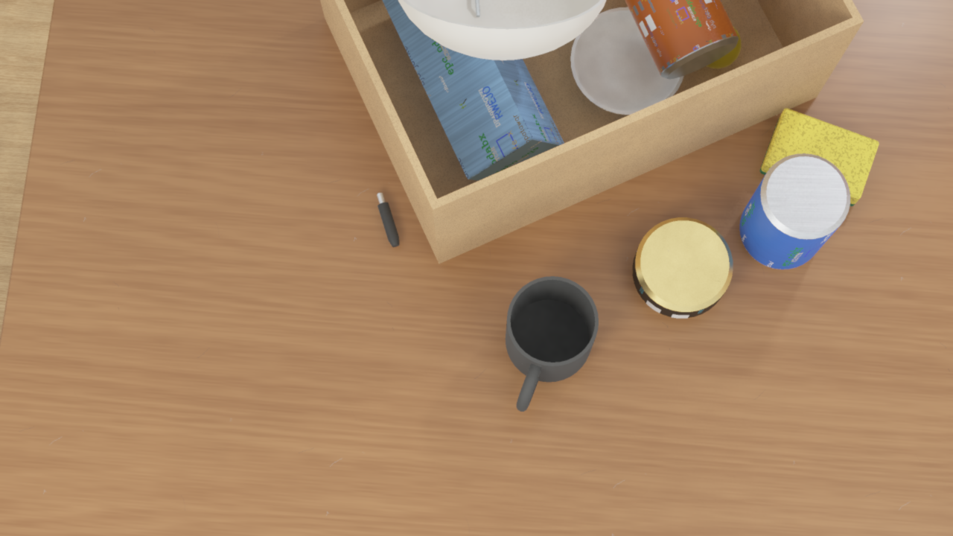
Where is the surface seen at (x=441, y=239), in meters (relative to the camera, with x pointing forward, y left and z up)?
(1.227, 0.030, 0.024)

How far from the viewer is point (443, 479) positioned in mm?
1253

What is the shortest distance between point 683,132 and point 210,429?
482 millimetres

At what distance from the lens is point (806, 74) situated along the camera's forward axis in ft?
4.099

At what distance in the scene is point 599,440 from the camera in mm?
1261

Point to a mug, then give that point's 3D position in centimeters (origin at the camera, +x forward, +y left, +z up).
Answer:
(549, 332), at (128.1, -6.4, -5.7)

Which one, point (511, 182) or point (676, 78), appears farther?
point (676, 78)

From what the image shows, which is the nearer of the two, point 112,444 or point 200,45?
point 112,444

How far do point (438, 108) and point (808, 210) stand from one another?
0.327m

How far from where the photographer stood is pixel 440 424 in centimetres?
126.5

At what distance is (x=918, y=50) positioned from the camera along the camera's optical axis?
1.349 meters

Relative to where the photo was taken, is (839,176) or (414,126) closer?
(839,176)

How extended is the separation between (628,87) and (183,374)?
47.5 cm

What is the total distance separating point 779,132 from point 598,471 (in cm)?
34.3

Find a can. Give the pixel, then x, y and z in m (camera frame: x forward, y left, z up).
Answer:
(794,211), at (1.197, -0.261, 0.047)

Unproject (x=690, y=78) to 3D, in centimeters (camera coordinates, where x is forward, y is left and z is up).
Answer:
(134.0, -19.7, 17.4)

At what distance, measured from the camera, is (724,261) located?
1264mm

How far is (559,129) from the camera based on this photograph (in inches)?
52.27

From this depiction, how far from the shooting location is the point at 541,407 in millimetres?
1268
